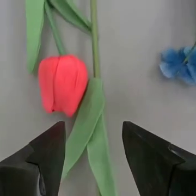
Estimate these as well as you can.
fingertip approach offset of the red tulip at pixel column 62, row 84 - 0.02 m
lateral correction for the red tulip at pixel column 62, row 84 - 0.02 m to the left
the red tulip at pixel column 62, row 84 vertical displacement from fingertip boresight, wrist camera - 0.02 m up
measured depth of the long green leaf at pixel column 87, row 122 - 0.14 m
